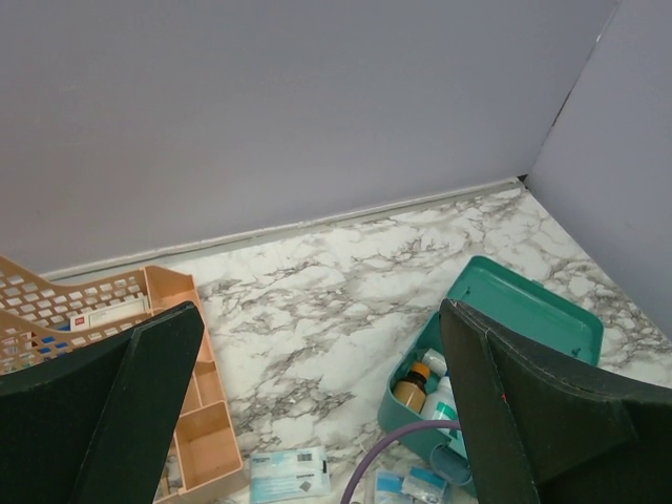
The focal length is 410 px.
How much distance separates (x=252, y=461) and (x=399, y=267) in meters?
0.41

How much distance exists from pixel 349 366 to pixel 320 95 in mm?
419

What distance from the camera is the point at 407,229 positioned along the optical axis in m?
0.83

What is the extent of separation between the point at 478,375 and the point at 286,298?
605 millimetres

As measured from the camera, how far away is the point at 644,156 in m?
0.72

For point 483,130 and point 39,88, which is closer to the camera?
point 39,88

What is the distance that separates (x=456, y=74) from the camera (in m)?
0.69

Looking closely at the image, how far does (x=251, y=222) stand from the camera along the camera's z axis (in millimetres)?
780

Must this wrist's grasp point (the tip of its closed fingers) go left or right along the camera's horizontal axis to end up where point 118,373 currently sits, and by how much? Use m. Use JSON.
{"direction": "left", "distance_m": 0.043}

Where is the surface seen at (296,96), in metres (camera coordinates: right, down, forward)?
(-0.065, -0.243, 0.617)

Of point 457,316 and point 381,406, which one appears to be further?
point 381,406

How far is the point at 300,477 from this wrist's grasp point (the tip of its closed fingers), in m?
0.46

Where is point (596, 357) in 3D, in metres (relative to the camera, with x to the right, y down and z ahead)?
(0.352, 0.137, 0.559)

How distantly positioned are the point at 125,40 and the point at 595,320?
748mm

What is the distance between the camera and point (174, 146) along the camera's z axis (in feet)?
1.99

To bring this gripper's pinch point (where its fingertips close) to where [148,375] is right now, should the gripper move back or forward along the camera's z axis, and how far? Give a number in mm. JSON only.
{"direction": "back", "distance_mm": 42}

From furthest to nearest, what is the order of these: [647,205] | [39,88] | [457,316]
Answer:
[647,205], [39,88], [457,316]

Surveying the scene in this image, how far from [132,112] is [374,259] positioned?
1.492 feet

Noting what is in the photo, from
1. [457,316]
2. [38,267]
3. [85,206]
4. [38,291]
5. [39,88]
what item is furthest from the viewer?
[38,267]

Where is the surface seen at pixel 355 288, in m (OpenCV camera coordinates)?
(0.027, 0.054, 0.727)

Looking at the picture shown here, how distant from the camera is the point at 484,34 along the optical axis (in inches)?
25.66

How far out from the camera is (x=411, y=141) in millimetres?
771

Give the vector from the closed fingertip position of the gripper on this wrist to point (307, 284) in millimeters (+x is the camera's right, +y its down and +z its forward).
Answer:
(-50, 28, 575)

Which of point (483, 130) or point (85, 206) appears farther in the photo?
point (483, 130)

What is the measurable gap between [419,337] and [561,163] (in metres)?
0.60

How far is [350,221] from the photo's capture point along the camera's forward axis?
2.728ft

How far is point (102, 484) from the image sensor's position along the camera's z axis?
87 millimetres
